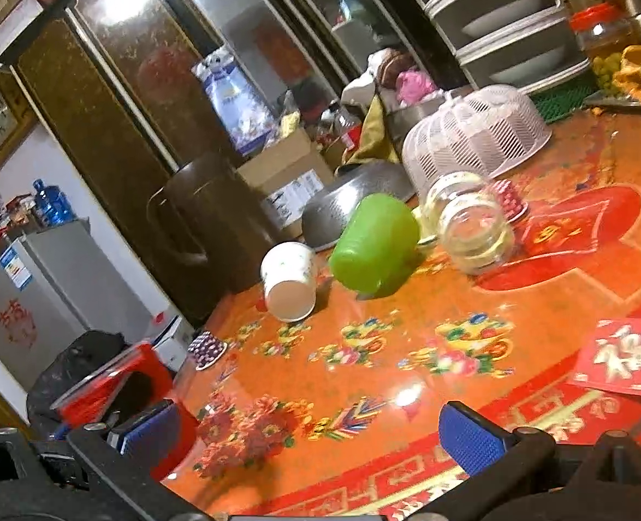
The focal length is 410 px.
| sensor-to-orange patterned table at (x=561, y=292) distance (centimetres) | 22 |
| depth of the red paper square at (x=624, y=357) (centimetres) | 15 |
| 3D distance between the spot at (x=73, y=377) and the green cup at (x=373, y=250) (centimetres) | 111 |
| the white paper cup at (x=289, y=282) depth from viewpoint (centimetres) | 41 |
